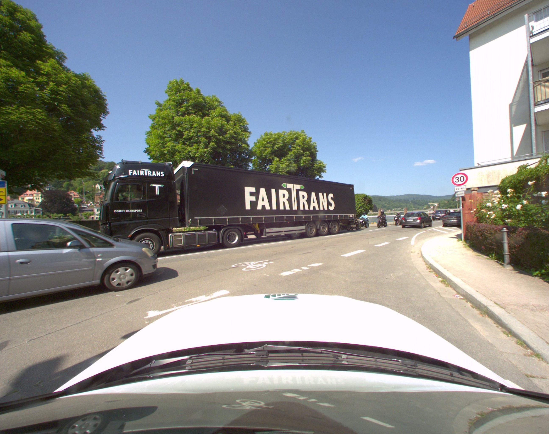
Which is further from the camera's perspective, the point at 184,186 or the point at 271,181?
the point at 271,181

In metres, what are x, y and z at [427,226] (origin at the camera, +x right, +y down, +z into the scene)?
(14.47, 0.99, 19.86)

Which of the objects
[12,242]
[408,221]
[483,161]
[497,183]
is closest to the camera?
[12,242]

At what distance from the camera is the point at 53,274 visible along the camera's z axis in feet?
12.4

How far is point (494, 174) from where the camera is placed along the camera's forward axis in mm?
8845

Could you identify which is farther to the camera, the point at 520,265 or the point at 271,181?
the point at 271,181

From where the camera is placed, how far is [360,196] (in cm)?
2798

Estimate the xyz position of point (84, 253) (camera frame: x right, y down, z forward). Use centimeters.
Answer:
(-384, 74, 406)

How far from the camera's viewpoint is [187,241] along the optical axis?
29.8 ft

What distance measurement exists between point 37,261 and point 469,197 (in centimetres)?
1415

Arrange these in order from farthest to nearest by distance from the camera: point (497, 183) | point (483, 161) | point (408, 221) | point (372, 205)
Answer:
point (372, 205) → point (408, 221) → point (483, 161) → point (497, 183)

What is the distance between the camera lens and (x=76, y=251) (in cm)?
401

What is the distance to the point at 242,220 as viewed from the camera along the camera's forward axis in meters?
10.6

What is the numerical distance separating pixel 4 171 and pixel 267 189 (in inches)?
689

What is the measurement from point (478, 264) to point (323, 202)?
1034 centimetres

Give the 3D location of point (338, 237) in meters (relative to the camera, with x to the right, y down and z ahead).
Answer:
(3.76, 1.35, 12.82)

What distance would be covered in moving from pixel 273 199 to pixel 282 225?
1.96 m

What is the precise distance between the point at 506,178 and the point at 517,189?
633mm

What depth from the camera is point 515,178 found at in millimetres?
7085

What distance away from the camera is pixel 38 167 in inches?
603

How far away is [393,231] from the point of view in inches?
623

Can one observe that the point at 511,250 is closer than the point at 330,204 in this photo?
Yes

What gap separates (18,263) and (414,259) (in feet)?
30.7
